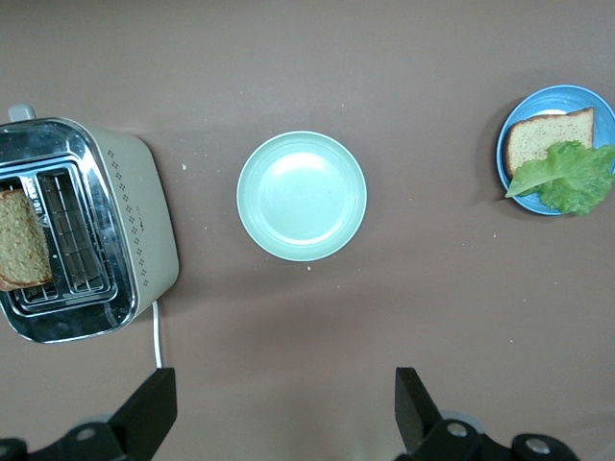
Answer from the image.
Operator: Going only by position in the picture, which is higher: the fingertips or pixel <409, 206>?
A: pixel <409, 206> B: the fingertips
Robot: A: pixel <409, 206>
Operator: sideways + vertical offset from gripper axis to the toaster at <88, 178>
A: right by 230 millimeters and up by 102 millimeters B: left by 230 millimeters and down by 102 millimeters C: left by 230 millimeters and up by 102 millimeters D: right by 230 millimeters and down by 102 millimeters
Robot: C: left by 230 millimeters and up by 102 millimeters
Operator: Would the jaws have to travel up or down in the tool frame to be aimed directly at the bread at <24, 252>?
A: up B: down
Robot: A: up
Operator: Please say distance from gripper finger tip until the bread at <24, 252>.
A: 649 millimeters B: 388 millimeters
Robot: B: 388 millimeters
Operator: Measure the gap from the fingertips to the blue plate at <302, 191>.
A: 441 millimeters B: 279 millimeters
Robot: A: 441 millimeters
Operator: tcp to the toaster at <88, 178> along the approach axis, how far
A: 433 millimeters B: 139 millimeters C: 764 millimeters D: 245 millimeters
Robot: D: 245 millimeters
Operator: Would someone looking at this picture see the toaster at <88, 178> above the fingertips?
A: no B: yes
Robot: B: yes
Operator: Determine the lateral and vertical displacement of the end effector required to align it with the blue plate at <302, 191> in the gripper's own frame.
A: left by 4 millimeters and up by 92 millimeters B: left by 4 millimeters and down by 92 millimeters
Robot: A: left by 4 millimeters and up by 92 millimeters
